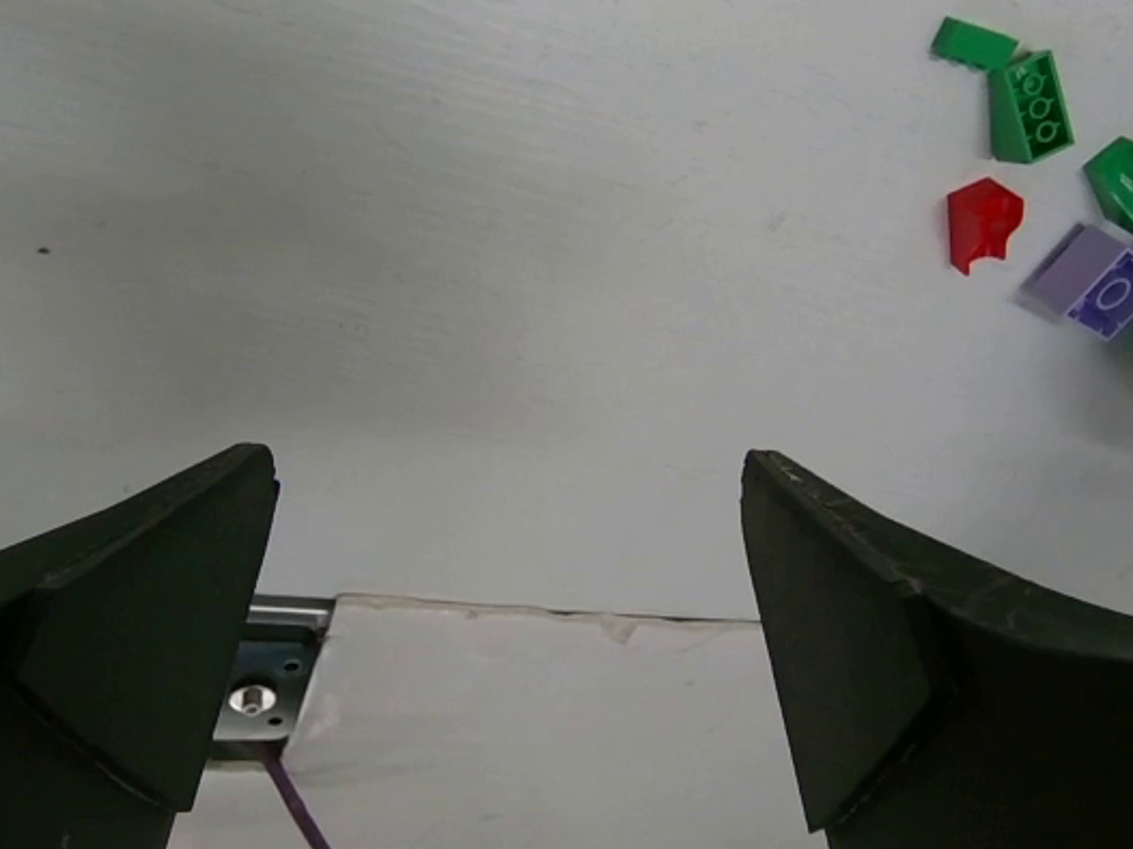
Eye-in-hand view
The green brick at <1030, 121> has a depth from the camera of 27.2 cm.
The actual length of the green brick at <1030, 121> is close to 3.3 cm.
